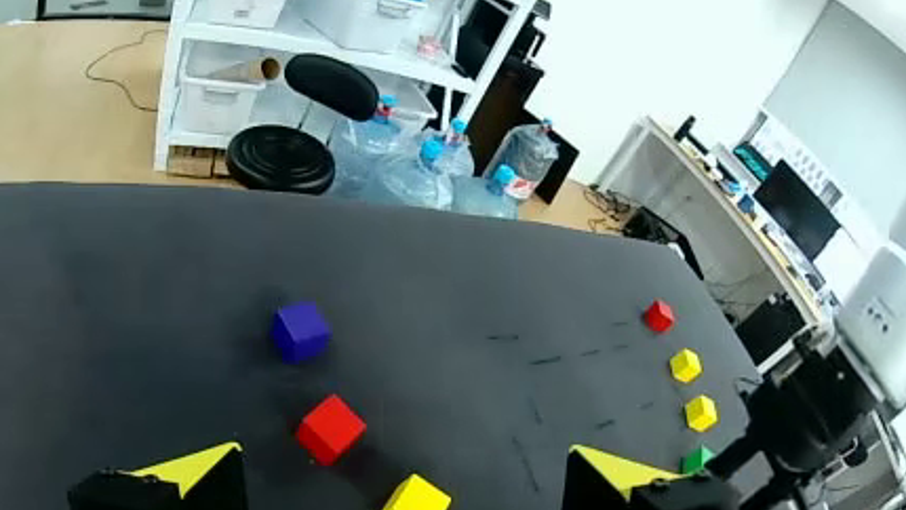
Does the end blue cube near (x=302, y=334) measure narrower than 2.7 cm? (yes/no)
No.
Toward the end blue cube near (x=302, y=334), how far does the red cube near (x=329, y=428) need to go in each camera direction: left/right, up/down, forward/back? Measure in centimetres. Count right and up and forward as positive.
(-2.4, +5.5, +3.9)
